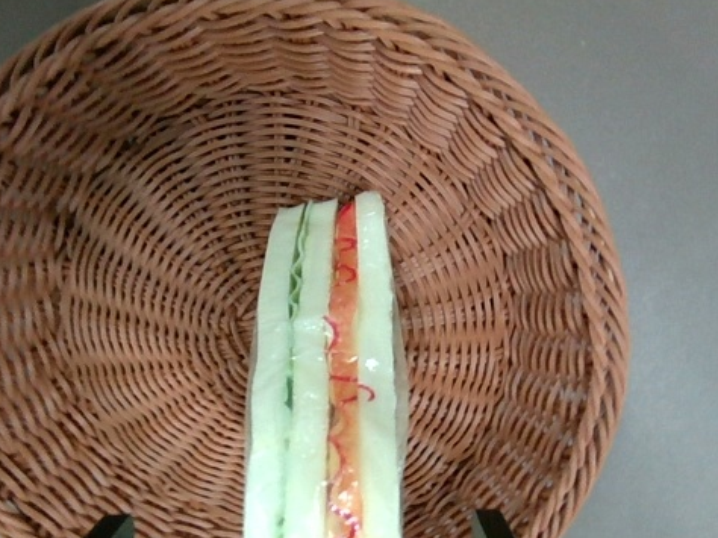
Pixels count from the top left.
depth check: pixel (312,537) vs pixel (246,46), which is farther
Pixel (246,46).
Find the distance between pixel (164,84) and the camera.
About 24.8 centimetres.
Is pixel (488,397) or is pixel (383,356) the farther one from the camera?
Pixel (488,397).
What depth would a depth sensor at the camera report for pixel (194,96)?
About 25.8 centimetres.
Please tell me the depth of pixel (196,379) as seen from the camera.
About 28.6 centimetres.
